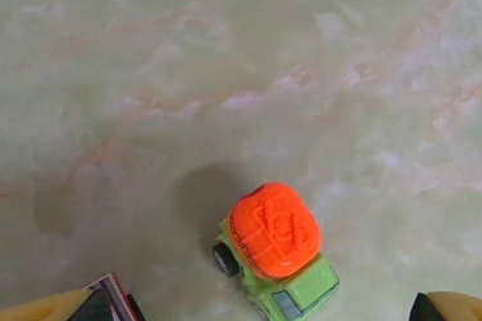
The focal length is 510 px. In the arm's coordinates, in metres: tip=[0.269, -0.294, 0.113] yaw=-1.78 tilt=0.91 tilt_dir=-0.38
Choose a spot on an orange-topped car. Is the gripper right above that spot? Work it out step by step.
Orange-topped car: at (270, 238)
Going straight down, the gripper lands at: (205, 304)
Gap right in the picture ≈ 0.015 m
Gap up in the picture ≈ 0.019 m
Picture right, in the arm's axes = (cos(yaw), sin(yaw)) = (cos(-1.78), sin(-1.78)) = (-0.208, -0.978)
Picture up, in the arm's axes = (-sin(yaw), cos(yaw)) = (0.978, -0.208)
Move = gap right × picture right + gap up × picture up = 0.015 × (-0.208, -0.978) + 0.019 × (0.978, -0.208) = (0.015, -0.019) m
New position = tip + move = (0.269, -0.294) + (0.015, -0.019) = (0.284, -0.313) m
Length of the move = √(0.015² + (-0.019)²) = 0.024 m
Lined up (within 0.02 m)? 0.024 ≥ 0.02, so no
